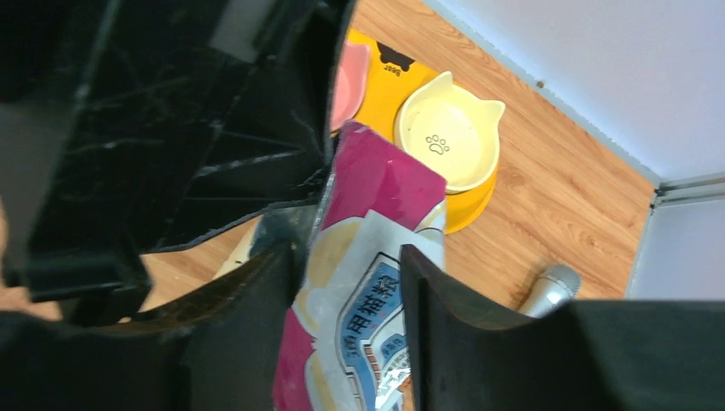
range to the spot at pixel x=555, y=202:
519 millimeters
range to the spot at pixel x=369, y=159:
151 millimeters
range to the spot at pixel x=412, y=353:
110 millimeters
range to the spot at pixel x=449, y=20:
516 millimeters
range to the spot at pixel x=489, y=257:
472 millimeters
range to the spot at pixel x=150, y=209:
77 millimeters
